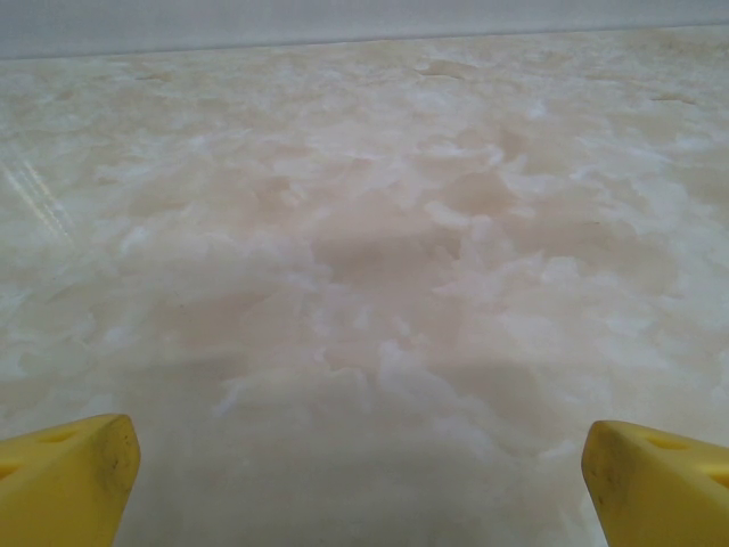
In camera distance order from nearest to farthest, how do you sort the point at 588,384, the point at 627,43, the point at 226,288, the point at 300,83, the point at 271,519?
1. the point at 271,519
2. the point at 588,384
3. the point at 226,288
4. the point at 300,83
5. the point at 627,43

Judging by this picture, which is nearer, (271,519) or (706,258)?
(271,519)

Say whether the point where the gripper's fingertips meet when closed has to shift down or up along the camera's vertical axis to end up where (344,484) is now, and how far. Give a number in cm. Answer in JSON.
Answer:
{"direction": "down", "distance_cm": 3.4}

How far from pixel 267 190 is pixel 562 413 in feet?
0.58

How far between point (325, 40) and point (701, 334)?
14.22 inches

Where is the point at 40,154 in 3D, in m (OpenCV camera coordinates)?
(-0.195, -0.076, 0.272)

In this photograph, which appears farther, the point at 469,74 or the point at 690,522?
the point at 469,74

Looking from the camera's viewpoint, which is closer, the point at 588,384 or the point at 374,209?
the point at 588,384

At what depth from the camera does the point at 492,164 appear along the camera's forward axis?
10.12 inches

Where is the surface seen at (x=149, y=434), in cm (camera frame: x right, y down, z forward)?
(-7.4, 5.6, 15.8)

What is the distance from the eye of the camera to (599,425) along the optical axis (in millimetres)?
89

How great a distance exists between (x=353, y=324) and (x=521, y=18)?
0.35m

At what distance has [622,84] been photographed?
315 mm

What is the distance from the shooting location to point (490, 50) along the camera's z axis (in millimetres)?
355

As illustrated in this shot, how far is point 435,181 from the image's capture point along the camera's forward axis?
0.813ft

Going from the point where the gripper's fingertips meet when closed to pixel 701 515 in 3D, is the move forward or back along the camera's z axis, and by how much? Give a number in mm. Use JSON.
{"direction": "back", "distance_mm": 30}

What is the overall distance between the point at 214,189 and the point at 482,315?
0.16 m

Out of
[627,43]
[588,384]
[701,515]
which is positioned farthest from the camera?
[627,43]

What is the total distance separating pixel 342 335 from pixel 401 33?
0.33 m

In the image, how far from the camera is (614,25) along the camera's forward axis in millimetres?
384

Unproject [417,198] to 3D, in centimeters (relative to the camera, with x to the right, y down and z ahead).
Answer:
(3.2, -4.2, 23.8)

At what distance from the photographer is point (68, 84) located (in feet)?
1.09

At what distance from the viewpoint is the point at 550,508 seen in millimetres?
140

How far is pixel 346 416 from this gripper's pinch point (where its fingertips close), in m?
0.07

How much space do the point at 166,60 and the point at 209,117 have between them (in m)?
0.10

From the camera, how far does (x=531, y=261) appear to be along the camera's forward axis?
0.21m

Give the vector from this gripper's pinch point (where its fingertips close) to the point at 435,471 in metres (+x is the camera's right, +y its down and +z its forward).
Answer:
(0.025, 0.030, 0.055)
